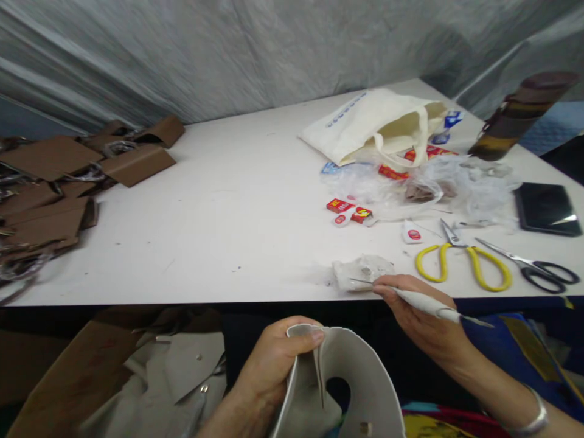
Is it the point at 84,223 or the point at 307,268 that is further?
the point at 84,223

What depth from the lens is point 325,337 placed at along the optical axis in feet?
0.834

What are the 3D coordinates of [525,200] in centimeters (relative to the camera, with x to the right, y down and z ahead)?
(48.4, -5.1, 39.6)

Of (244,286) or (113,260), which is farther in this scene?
(113,260)

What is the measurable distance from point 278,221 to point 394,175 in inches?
13.35

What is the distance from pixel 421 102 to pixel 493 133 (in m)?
0.201

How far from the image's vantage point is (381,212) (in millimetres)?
440

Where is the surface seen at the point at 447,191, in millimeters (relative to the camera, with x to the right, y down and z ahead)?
(338, -80, 416)

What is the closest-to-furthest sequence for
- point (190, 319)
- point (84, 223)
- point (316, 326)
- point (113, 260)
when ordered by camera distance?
1. point (316, 326)
2. point (113, 260)
3. point (84, 223)
4. point (190, 319)

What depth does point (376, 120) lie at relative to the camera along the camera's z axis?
1.820 feet

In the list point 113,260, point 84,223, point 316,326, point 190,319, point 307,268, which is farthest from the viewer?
point 190,319

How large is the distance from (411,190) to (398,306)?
32.6cm

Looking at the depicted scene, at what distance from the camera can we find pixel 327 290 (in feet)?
1.180

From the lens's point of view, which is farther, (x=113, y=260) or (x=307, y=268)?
(x=113, y=260)

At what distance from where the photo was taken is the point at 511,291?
0.299 meters

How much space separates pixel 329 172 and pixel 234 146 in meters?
0.488

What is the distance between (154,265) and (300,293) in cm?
38.0

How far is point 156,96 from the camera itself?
100.0 cm

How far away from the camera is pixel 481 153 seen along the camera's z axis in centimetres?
49.5

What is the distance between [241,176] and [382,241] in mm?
508

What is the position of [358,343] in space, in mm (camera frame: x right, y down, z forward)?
(90, 223, 255)

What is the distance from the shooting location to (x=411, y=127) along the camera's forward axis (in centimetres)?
64.0

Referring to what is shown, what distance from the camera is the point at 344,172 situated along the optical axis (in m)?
0.534
